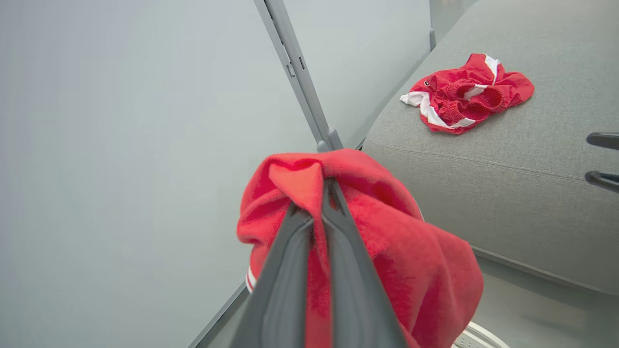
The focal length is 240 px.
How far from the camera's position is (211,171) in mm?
563

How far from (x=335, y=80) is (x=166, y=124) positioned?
543 mm

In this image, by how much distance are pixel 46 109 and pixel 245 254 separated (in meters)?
0.52

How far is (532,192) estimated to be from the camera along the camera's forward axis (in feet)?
1.19

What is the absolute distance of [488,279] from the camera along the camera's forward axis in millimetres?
549

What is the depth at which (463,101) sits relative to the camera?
44.2 centimetres

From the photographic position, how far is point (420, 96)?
52.7cm

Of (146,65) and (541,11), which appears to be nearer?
(146,65)

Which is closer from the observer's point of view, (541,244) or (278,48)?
(541,244)

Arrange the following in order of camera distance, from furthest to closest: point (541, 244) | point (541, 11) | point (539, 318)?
1. point (541, 11)
2. point (539, 318)
3. point (541, 244)

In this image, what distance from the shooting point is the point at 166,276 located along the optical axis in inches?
21.14

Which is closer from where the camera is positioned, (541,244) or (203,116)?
(541,244)

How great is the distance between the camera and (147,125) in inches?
17.76

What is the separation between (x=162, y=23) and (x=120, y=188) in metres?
0.32

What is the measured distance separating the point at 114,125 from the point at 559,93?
80.1cm

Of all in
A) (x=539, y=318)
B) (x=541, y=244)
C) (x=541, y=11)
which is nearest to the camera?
(x=541, y=244)

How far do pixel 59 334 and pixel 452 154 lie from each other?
798 millimetres

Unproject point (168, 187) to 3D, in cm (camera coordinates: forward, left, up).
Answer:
(50.2, 29.6, -2.7)

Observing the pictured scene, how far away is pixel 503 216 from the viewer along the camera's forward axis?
40.9cm

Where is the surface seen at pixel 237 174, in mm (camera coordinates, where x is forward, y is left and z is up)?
(612, 183, 0)

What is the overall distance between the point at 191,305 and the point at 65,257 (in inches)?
11.82

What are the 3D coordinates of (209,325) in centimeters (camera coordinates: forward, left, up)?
(65.1, 27.1, -41.4)

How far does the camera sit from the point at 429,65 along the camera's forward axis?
0.67 metres
